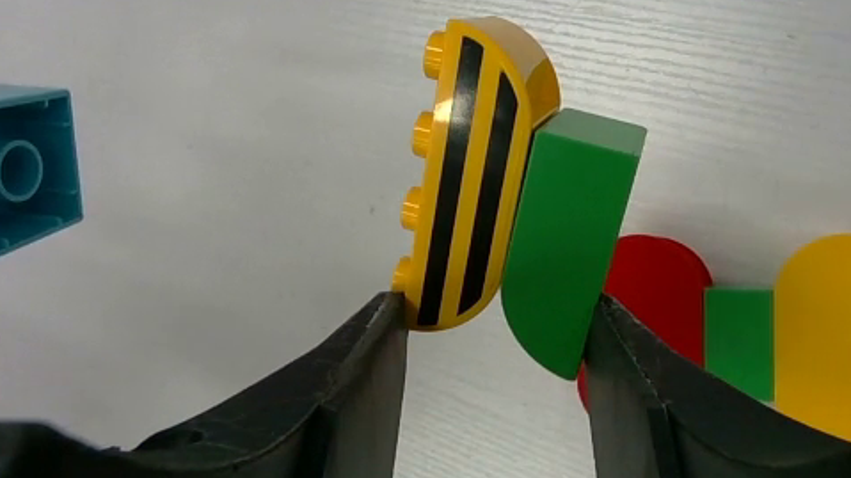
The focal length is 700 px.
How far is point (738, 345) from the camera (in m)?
0.198
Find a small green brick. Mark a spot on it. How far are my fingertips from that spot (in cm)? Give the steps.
Where the fingertips would meet: pixel (493, 310), depth ≈ 14.9 cm
Small green brick: pixel (738, 313), depth ≈ 19.9 cm
Forward = object depth − fingertip depth = 19.9 − 14.9 = 5.0 cm
Right of the fingertips ≈ 7.0 cm
Down from the fingertips ≈ 0.8 cm
Straight-line distance = √(forward² + right² + down²) = √(5.0² + 7.0² + 0.8²) = 8.6 cm
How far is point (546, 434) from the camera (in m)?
0.251
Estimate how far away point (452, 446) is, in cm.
26.5
